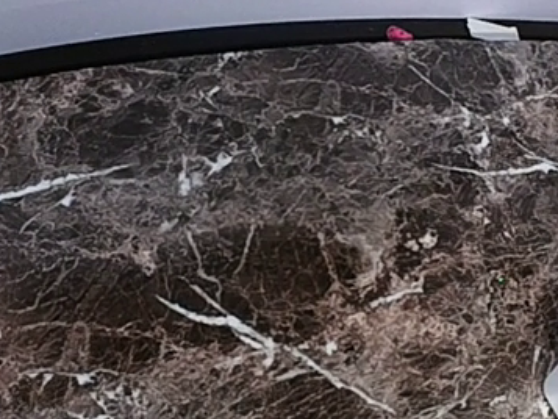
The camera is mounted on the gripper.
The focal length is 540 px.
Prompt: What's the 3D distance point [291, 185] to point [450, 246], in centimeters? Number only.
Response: 12.7

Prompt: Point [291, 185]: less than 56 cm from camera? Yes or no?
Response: yes

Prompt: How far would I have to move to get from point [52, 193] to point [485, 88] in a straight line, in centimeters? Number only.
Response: 36.1

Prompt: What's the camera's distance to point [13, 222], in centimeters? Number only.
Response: 31.4

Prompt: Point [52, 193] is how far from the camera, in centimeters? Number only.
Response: 32.5

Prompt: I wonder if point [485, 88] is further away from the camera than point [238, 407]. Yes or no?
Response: yes

